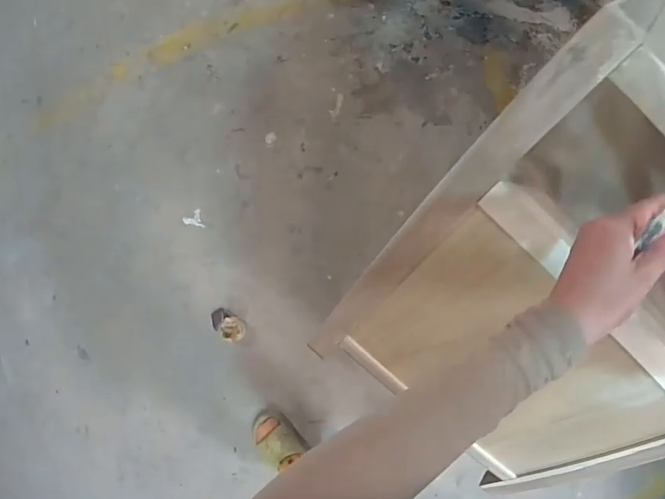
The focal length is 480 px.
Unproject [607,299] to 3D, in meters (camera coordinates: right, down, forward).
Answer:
(0.169, 0.030, 0.263)

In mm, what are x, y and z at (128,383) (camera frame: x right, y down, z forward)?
(-618, 363, 1281)

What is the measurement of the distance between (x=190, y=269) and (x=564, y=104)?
111.7 centimetres

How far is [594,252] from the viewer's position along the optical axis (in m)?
0.277

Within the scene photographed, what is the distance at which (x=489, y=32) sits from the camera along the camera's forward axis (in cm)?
133.9

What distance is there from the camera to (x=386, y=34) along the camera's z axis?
1348 mm

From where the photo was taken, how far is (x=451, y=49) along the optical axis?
1.347 metres

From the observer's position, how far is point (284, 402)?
1.212 m

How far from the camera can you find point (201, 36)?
1.342 meters

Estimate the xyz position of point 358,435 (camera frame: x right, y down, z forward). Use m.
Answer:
(0.012, 0.103, 0.253)

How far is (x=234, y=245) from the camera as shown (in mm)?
1279

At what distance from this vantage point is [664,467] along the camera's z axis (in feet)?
3.698

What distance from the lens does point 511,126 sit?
38.4 cm
